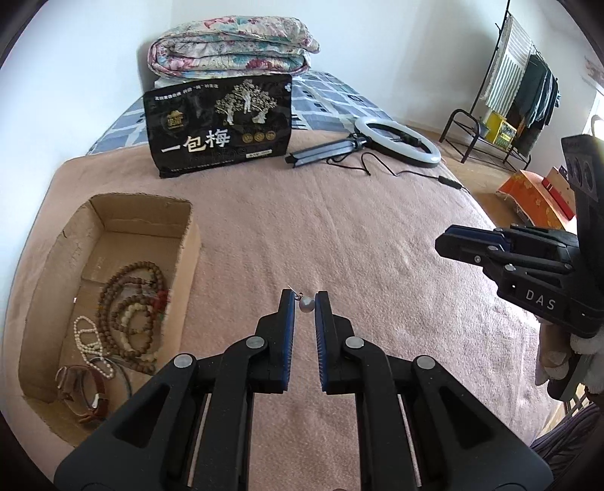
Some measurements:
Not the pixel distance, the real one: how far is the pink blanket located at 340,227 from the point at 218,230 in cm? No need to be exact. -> approx. 16 cm
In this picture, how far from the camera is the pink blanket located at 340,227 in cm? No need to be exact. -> approx. 31 cm
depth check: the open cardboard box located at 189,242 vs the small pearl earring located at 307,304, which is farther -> the open cardboard box
